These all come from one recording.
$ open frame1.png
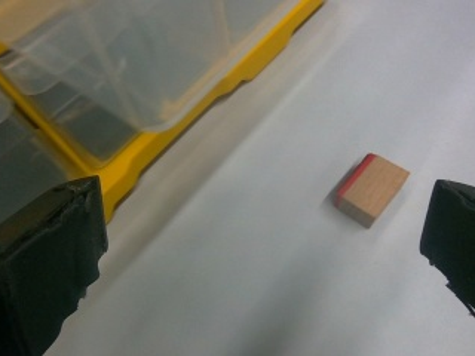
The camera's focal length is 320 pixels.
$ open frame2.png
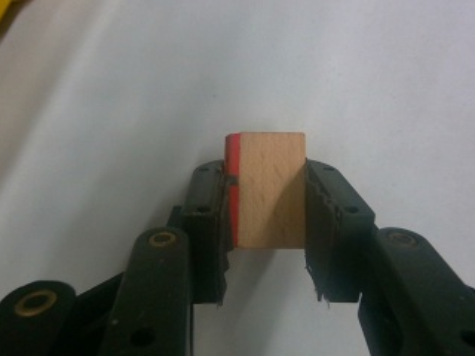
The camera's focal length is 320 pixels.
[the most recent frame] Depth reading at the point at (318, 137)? About 13.3 cm from the camera.
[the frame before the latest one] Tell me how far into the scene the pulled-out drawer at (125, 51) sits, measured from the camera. Roughly 15.2 cm.
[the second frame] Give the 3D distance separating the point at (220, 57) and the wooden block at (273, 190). It's about 7.8 cm.
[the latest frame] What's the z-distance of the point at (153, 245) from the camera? Maybe 6.8 cm.
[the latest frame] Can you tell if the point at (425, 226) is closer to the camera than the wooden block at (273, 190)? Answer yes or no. No
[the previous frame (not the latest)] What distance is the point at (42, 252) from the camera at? Close to 6.2 cm.
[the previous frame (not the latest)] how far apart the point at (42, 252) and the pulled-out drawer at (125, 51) approx 11.8 cm
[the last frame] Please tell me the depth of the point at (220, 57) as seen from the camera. Maybe 13.9 cm.
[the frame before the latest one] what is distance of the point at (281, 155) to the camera 21.0 cm.
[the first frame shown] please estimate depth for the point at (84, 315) About 17.3 cm from the camera.
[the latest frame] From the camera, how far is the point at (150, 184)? Somewhere near 13.0 cm.
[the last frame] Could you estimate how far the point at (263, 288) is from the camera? Estimated at 12.4 cm.
